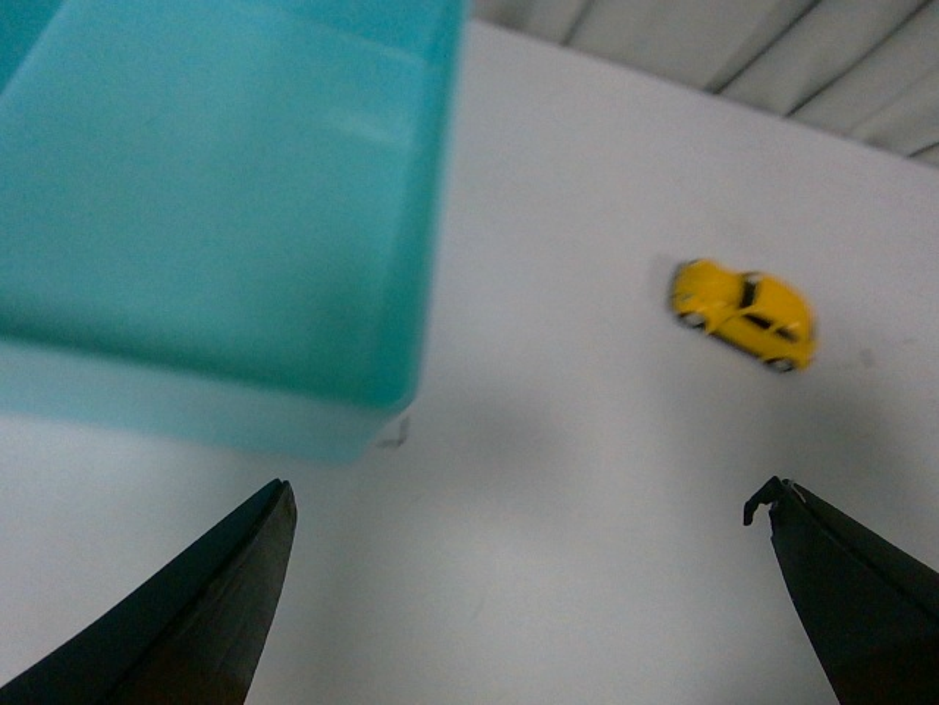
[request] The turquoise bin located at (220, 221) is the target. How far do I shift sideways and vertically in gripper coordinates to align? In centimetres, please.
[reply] 14.8 cm left, then 2.7 cm down
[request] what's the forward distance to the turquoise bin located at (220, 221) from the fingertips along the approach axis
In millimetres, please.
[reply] Approximately 247 mm
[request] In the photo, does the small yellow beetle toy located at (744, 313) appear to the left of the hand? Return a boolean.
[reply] False
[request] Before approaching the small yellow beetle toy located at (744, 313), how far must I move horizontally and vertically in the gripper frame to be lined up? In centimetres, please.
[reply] 16.8 cm right, then 9.1 cm down
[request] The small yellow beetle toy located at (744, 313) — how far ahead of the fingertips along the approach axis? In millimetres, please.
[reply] Approximately 261 mm
